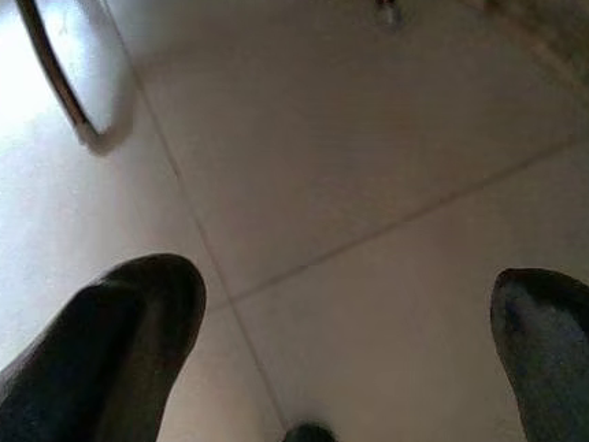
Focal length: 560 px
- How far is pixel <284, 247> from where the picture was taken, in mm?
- Along the camera's viewing axis, pixel <284, 247> is 653 millimeters out.
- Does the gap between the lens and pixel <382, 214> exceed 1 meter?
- no
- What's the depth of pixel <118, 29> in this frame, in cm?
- In camera coordinates, pixel <118, 29> has a depth of 73.9 centimeters.
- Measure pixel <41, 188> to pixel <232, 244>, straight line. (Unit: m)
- The 3D distance between pixel <41, 188> and pixel <232, 244> comes to 0.262 meters.
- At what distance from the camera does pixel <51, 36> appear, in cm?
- The z-distance from the camera to pixel <51, 36> is 74.7 centimeters.
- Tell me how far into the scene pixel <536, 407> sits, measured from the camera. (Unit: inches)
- Pixel <536, 407> has a depth from the camera of 3.3 inches.
